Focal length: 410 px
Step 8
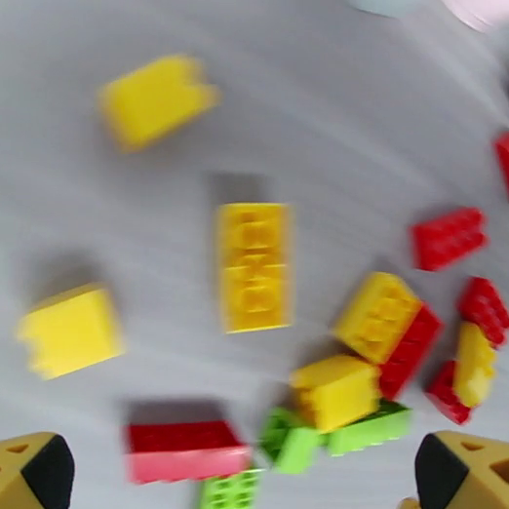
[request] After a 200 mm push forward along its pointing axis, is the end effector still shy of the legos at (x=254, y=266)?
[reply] No.
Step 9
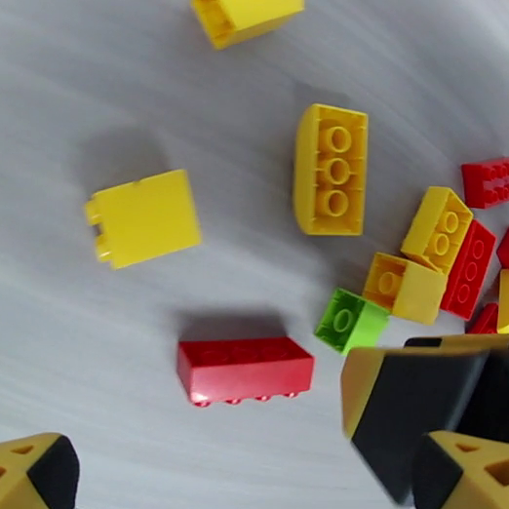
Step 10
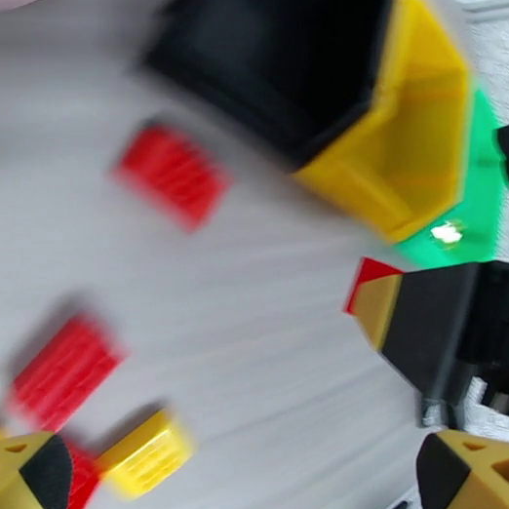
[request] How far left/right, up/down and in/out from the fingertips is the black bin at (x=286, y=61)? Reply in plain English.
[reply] Along the gripper's own axes, the black bin at (x=286, y=61) is offset from the fingertips by 39 mm right, 95 mm up and 244 mm forward.
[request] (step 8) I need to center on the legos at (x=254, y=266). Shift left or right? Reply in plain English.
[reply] The legos at (x=254, y=266) lies to the gripper's right.
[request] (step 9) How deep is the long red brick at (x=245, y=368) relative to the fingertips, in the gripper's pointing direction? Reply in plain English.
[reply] Measured along the approach axis, the fingertips are short of the long red brick at (x=245, y=368) by 86 mm.
